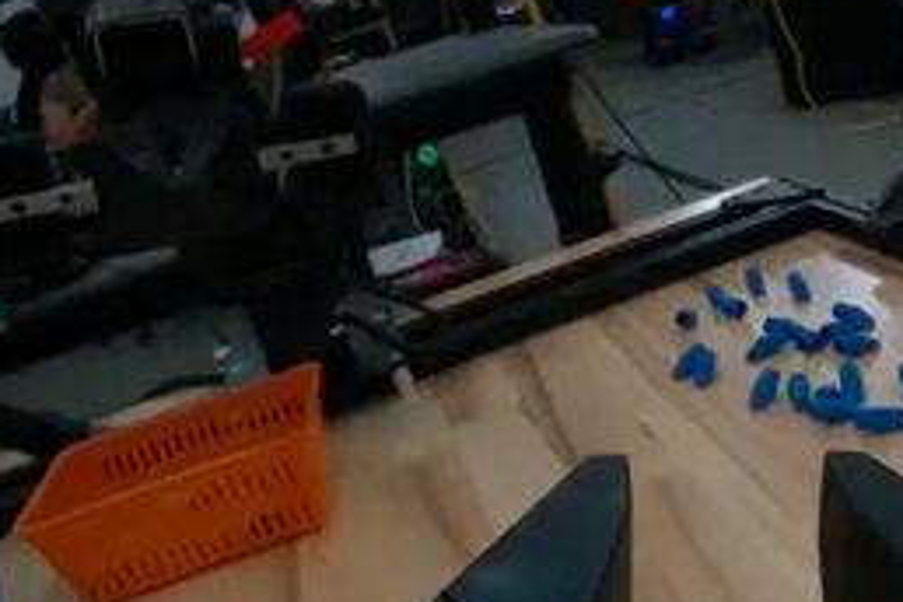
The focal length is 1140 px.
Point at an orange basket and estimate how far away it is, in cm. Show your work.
Position in the image: (173, 495)
Opposite edges: (37, 545), (323, 441)
Span in the image = √((323 - 37)² + (545 - 441)²) = 304 px
Actual span ≈ 14.3 cm
Distance from the camera = focal length · actual span / span in the image = 1140 · 14.3 / 304 = 53.6 cm
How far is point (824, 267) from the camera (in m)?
0.73
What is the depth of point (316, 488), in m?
0.57
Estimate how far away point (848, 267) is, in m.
0.72
